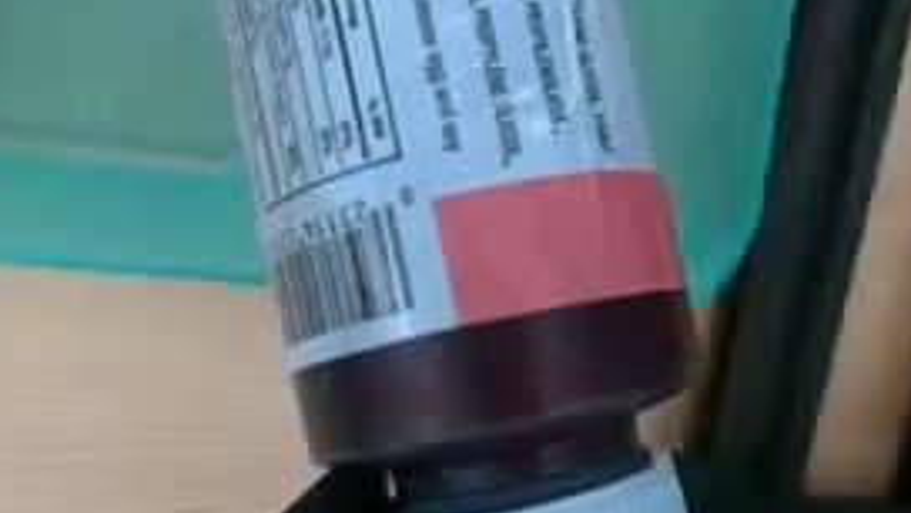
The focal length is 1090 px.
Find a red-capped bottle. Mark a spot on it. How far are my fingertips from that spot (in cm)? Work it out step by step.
Where the fingertips would meet: at (542, 499), depth: about 10.9 cm
Red-capped bottle: at (440, 88), depth: about 8.4 cm
Ahead = object depth - fingertip depth = 8.4 - 10.9 = -2.5 cm
Right of the fingertips: about -1.0 cm
Down from the fingertips: about -3.6 cm
Distance = sqrt(ahead^2 + right^2 + down^2) = sqrt((-2.5)^2 + (-1.0)^2 + (-3.6)^2) = 4.5 cm
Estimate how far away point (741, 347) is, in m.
0.233
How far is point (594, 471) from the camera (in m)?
0.088
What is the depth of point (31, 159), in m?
0.209
